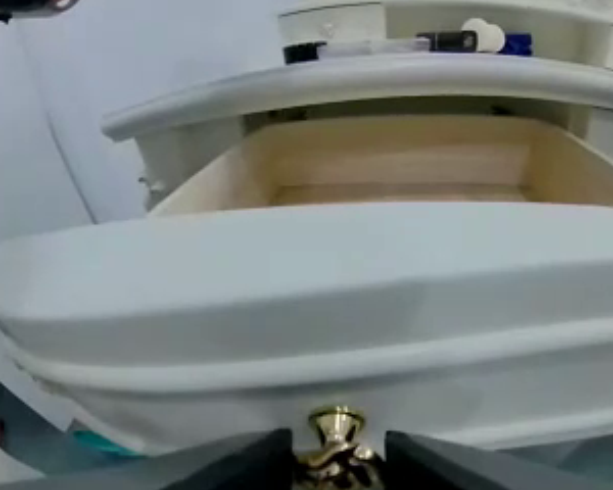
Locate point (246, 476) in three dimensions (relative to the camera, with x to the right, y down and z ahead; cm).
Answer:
(-1.8, 6.3, 7.1)

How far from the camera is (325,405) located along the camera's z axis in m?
0.096

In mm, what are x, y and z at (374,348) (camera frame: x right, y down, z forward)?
(20, 30, 86)

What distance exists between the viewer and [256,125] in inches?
12.39

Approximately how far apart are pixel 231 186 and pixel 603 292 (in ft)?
0.862

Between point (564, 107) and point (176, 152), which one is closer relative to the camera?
point (564, 107)

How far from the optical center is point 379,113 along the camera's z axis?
322mm

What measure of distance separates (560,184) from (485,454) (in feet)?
0.873

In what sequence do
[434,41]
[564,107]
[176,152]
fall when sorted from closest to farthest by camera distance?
[564,107]
[434,41]
[176,152]

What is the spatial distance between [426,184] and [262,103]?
195mm

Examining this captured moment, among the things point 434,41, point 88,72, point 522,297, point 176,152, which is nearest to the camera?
point 522,297

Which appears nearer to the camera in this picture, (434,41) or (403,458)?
(403,458)

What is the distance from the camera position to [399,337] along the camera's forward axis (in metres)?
0.084

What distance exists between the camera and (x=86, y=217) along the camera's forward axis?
999 millimetres

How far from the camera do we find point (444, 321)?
7.9 cm

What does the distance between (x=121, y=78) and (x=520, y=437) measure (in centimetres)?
97.3

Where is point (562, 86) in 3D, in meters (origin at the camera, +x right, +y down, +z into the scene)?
(0.204, -0.137, 0.193)

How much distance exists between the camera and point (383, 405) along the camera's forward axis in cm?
9.4

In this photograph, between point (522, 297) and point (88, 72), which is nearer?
point (522, 297)

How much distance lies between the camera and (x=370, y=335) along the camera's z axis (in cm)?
8.4

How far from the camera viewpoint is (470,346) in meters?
0.081

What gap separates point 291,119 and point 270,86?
98 millimetres

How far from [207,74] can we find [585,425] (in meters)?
0.820
